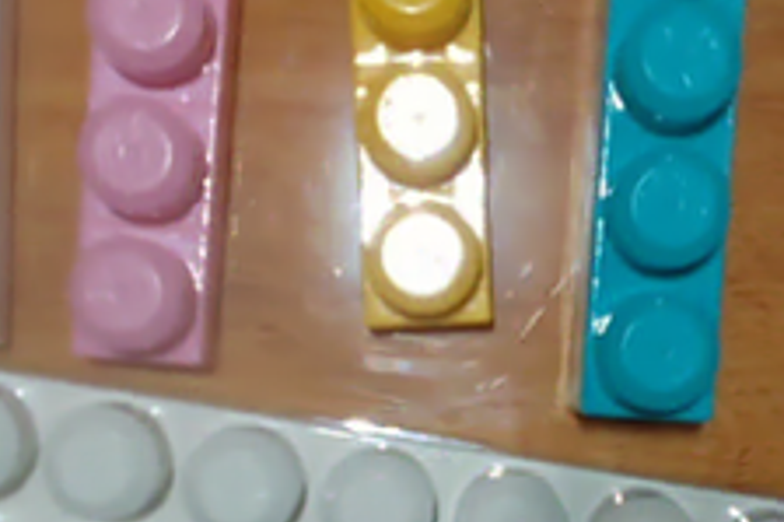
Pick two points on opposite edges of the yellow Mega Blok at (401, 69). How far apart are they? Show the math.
Physical span ≈ 3.0 cm
Opposite edges: (356, 71), (482, 67)
Span in the image = √((482 - 356)² + (71 - 67)²) = 126 px
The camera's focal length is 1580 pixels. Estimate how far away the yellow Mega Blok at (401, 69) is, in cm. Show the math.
Distance = focal length × physical span / span in the image = 1580 × 3.0 / 126 = 37.6 cm
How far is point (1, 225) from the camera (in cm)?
38.5
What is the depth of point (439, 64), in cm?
36.4
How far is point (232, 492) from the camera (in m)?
0.363
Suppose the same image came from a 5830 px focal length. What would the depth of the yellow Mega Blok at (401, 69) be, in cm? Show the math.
Distance = focal length × physical span / span in the image = 5830 × 3.0 / 126 = 138.8 cm
